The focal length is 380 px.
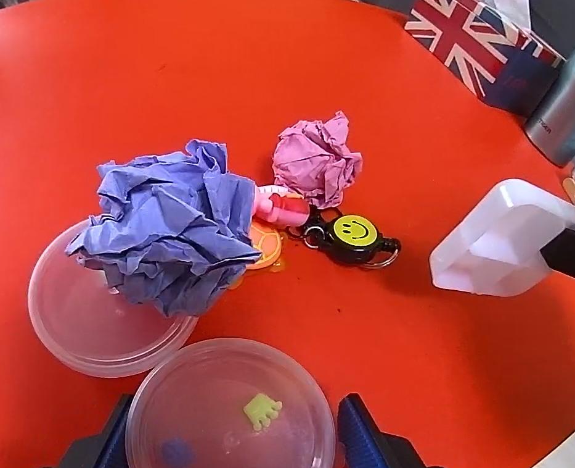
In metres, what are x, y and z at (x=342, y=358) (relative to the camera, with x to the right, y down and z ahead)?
(0.023, 0.048, 0.142)

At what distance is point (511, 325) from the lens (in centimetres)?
17.9

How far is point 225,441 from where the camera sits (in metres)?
0.094

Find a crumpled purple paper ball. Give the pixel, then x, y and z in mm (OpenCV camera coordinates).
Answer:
[169, 237], at (-31, 0, 96)

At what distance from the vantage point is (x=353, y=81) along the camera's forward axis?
284 millimetres

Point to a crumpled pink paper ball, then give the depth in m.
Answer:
(317, 160), 0.162 m

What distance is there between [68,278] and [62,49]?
23.4 cm

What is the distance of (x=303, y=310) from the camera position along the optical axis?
0.151 metres

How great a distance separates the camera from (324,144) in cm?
16.4

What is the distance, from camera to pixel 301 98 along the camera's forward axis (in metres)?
0.247

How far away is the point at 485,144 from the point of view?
29.1 centimetres

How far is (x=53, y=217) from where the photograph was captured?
5.84 inches

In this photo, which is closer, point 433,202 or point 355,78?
point 433,202

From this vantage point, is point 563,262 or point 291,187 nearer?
point 563,262

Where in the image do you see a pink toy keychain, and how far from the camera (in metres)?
[283,209], 0.144 metres

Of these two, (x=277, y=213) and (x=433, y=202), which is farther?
(x=433, y=202)

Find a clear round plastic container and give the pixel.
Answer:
[231, 441]

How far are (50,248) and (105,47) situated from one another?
0.212 m

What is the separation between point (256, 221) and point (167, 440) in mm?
91

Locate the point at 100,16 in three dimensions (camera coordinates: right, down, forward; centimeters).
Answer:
(-16.3, -21.6, 28.6)

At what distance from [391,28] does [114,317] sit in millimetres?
461

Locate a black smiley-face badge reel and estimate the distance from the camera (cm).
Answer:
[354,240], 16.2 cm
